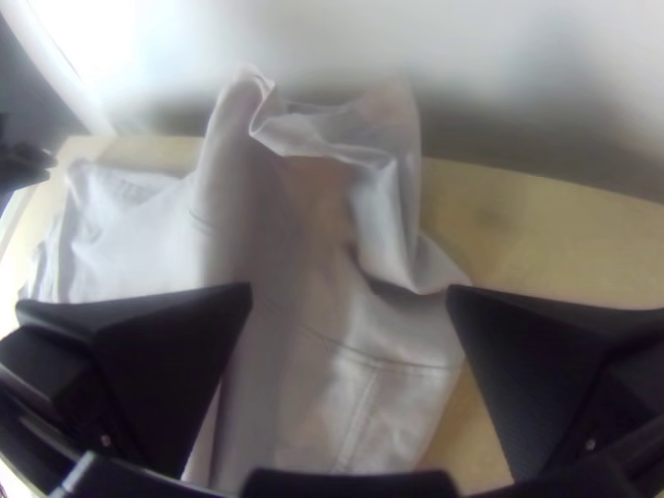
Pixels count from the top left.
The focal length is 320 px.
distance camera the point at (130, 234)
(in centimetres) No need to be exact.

That's 26 cm.

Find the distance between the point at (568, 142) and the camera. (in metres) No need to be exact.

Looks like 0.32 m.

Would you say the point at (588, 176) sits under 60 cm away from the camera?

Yes

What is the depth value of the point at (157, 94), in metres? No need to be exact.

That's 0.65 m.

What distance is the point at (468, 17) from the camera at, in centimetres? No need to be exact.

Maybe 24 cm.

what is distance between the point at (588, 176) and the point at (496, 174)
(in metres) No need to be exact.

roughly 0.33 m

